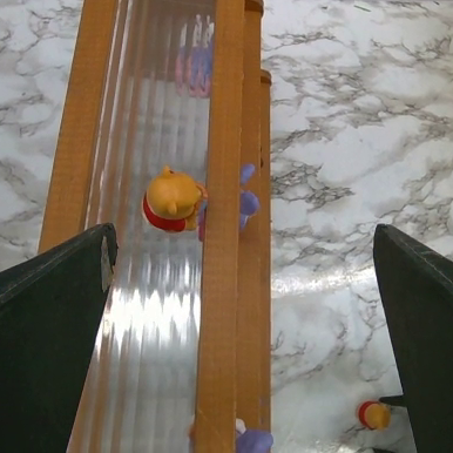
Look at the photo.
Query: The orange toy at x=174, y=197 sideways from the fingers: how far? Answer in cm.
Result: 3.5 left
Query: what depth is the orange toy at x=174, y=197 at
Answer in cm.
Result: 21.7
